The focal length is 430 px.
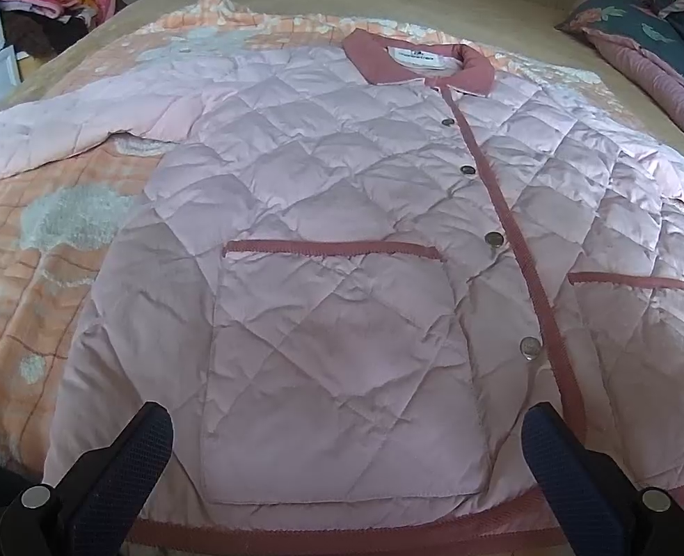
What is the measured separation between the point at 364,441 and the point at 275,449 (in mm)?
45

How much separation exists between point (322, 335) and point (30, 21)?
1.69m

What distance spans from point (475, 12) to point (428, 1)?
0.14 meters

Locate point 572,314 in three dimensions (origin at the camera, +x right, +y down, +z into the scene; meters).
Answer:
(0.159, 0.025, 0.266)

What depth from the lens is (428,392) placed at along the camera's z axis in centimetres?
22.0

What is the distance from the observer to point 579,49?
1.00 meters

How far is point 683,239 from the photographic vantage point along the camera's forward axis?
0.33m

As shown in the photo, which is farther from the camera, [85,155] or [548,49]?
[548,49]

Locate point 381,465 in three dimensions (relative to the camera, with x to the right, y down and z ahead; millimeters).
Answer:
(20, 92, 197)

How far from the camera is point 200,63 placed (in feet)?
1.58

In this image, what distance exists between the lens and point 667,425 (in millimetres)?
204

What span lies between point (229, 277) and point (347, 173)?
14.7cm

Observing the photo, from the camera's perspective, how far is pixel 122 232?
0.917ft

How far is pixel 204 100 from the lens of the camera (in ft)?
1.36

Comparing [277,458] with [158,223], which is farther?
[158,223]

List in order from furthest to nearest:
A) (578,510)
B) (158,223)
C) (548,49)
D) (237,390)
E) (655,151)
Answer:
(548,49), (655,151), (158,223), (237,390), (578,510)

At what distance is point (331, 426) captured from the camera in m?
0.21

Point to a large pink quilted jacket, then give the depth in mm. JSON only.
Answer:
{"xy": [346, 237], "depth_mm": 292}
